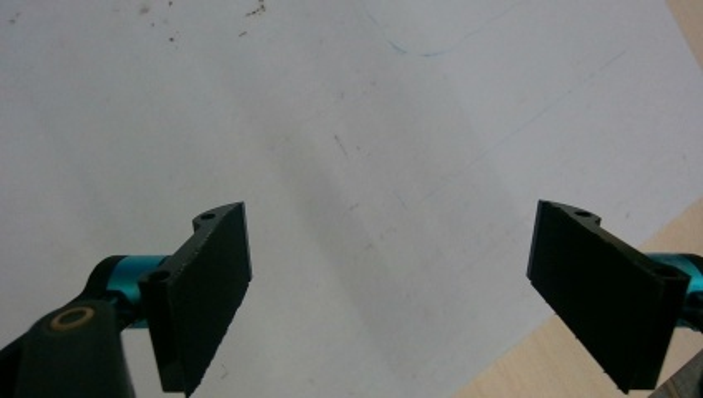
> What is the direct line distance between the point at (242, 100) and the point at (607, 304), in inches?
8.1
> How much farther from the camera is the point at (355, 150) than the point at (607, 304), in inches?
6.1
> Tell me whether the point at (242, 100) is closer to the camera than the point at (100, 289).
no
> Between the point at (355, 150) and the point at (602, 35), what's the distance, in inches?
7.9
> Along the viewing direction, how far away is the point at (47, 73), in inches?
8.0
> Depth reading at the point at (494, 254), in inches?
9.7
